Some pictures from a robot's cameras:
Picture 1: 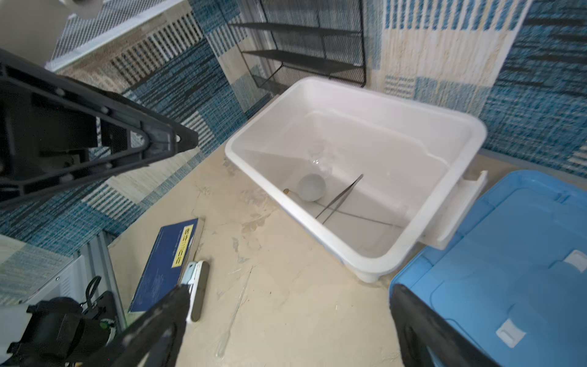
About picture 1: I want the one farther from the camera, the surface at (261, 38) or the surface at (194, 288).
The surface at (261, 38).
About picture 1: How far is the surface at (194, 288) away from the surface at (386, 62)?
Approx. 60.8 centimetres.
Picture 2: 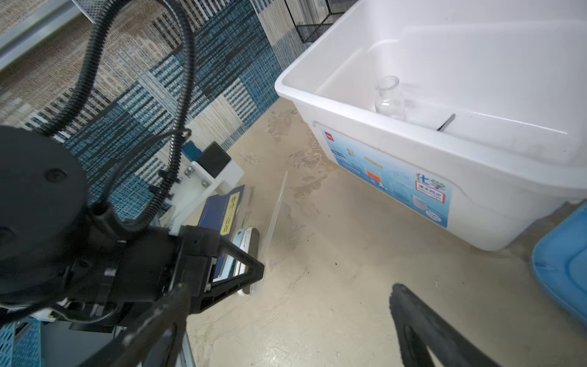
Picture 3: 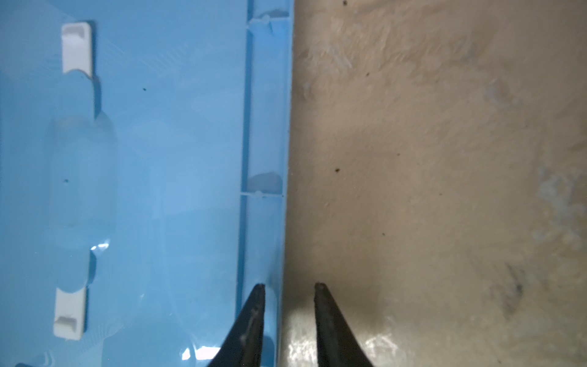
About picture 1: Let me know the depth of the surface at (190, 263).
Approx. 43.2 centimetres.
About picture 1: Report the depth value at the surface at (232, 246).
Approx. 45.8 centimetres.
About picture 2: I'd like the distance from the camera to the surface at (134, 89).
Approx. 50.2 centimetres.
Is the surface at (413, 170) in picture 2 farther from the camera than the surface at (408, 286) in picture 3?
Yes.
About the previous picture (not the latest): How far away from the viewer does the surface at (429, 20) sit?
Approx. 28.9 centimetres.
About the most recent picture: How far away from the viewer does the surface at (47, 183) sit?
Approx. 11.9 centimetres.
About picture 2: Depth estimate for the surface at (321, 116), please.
Approx. 26.3 centimetres.
